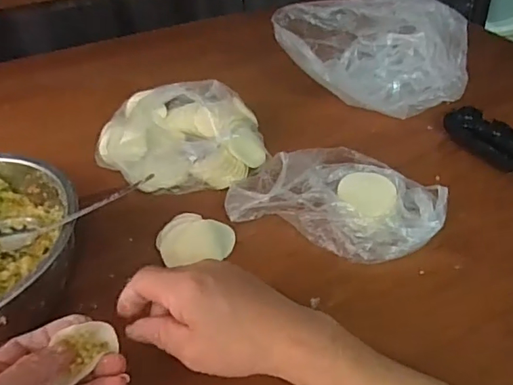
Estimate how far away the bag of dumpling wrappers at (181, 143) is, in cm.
54.9
